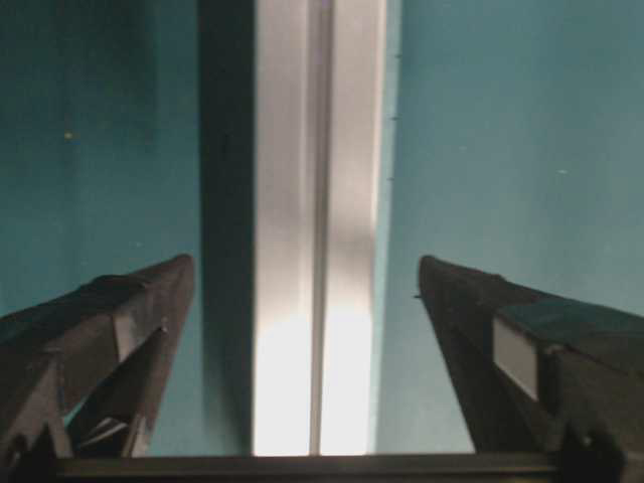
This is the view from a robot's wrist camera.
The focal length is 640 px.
The spot at (148, 157) is how far from the camera? Tell me briefly.
Around 19.6 cm.
The spot at (388, 169) is how far from the camera? Tell me briefly.
Around 20.2 cm.
The spot at (556, 43) is how far from the camera? Tell me briefly.
Around 19.3 cm.
The spot at (412, 194) is how far from the camera? Tell me briefly.
Around 20.4 cm.
The spot at (416, 104) is how far from the camera? Tell me briefly.
Around 19.8 cm.
The spot at (117, 180) is how far from the camera? Tell me briefly.
Around 19.7 cm.
